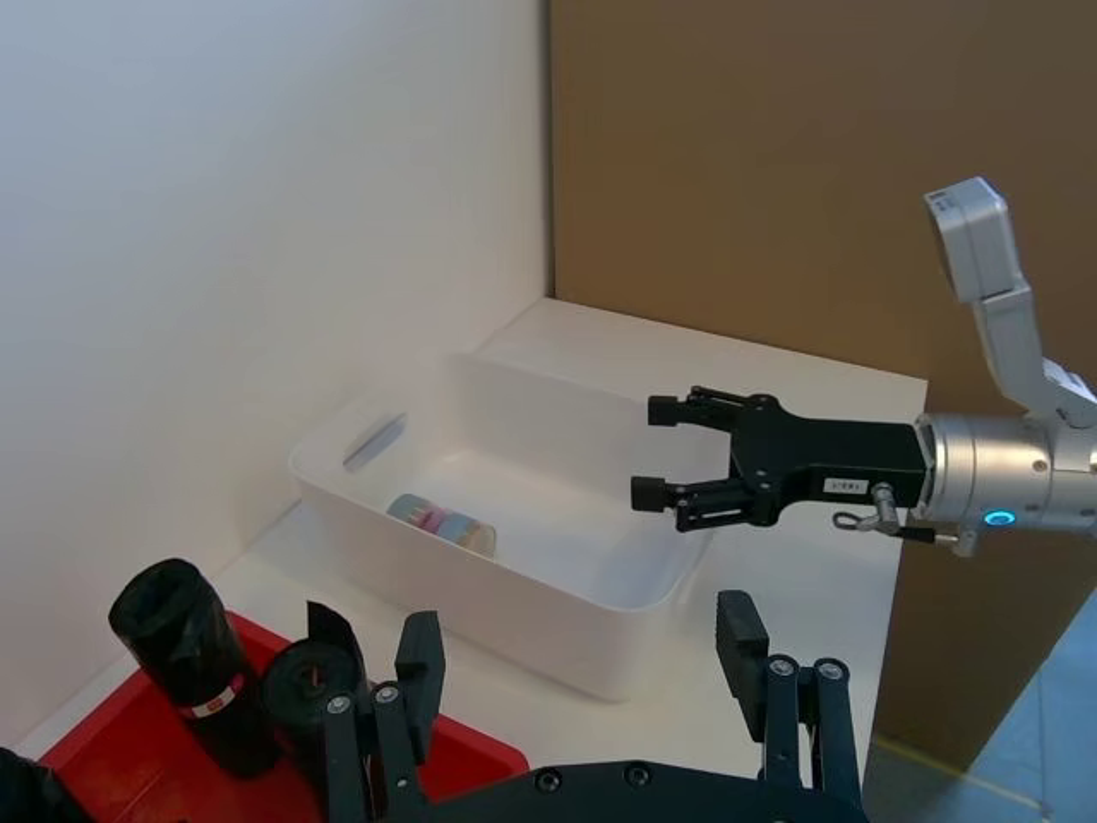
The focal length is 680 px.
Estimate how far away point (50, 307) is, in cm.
39.4
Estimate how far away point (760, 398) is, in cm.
39.7
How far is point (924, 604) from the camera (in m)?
0.892
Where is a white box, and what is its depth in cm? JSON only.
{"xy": [520, 450], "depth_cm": 63.3}
